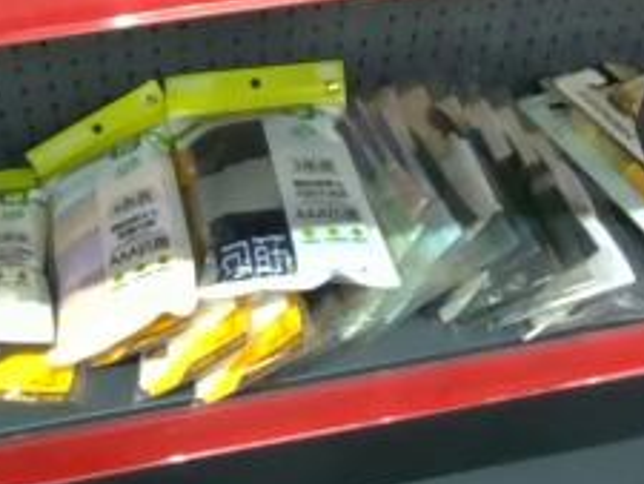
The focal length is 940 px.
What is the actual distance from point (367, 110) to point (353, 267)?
21.5cm

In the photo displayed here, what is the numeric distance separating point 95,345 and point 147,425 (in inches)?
2.80

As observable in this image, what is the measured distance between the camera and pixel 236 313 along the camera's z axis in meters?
0.71

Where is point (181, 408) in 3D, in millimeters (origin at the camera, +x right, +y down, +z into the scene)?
(-110, 123, 725)

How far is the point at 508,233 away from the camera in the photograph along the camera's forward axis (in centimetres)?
80.4

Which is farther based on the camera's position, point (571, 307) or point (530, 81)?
point (530, 81)

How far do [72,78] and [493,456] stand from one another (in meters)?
0.66

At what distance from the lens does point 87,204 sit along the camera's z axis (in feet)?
2.54

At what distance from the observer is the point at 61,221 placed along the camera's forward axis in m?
0.78

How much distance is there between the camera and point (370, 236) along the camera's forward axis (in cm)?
72.9

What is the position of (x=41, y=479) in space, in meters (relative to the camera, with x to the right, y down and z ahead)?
(-0.213, 0.177, 0.715)

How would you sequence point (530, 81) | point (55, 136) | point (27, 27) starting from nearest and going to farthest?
point (27, 27), point (55, 136), point (530, 81)

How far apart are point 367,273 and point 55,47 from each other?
32.5 centimetres

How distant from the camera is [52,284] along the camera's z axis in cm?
76.4

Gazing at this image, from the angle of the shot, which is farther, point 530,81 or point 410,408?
point 530,81

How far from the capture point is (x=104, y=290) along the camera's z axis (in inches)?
28.30

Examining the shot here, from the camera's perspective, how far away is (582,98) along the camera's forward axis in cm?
94.7
